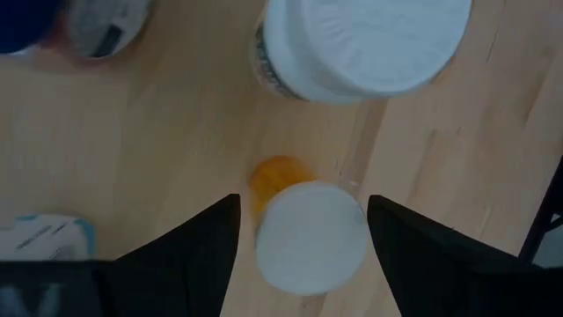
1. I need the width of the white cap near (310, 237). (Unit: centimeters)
about 4.3 cm
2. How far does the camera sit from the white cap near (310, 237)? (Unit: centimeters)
about 10.4 cm
